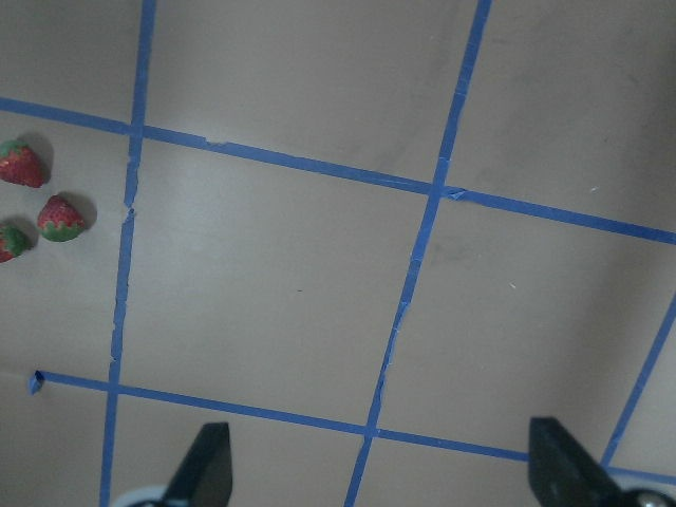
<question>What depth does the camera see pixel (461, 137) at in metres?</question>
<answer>~0.385m</answer>
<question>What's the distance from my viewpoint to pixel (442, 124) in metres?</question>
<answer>~0.382m</answer>
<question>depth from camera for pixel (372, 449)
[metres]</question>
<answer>~0.470m</answer>
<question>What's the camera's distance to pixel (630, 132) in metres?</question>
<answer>~0.385m</answer>
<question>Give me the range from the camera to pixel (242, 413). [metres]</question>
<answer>~0.457m</answer>
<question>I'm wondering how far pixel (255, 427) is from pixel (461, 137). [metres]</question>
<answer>~0.318m</answer>
